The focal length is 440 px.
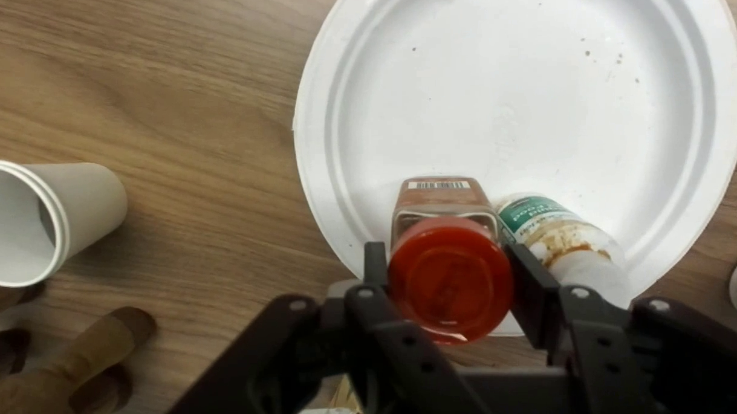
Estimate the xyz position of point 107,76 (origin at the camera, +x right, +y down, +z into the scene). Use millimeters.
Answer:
(-151, -76, 256)

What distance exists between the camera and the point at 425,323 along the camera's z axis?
0.508 feet

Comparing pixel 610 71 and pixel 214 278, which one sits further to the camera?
pixel 214 278

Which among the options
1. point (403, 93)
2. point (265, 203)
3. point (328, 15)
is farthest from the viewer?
point (265, 203)

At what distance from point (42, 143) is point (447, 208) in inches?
9.85

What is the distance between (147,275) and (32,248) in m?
0.06

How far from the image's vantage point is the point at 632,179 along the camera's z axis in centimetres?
24.1

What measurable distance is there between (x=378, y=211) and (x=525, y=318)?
12.0 cm

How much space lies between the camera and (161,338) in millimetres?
293

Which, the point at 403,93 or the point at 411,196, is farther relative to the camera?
the point at 403,93

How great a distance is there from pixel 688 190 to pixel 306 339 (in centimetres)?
21.6

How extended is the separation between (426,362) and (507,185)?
178 mm

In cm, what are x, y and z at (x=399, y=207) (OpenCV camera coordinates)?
(1.3, 0.0, 19.0)

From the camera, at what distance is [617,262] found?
0.17 meters

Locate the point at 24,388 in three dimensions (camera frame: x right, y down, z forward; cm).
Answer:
(-16.1, 8.5, 20.7)

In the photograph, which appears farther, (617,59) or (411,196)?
(617,59)

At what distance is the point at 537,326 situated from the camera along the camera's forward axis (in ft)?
0.45

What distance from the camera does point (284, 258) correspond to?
0.893 ft

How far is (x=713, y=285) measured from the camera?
25.1 cm

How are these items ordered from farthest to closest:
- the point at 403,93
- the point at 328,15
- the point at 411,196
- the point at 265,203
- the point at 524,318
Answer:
the point at 265,203 > the point at 403,93 > the point at 328,15 > the point at 411,196 > the point at 524,318

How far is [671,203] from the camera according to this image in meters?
0.23

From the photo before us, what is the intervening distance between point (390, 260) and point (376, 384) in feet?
0.20

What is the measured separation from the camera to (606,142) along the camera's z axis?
0.24 meters
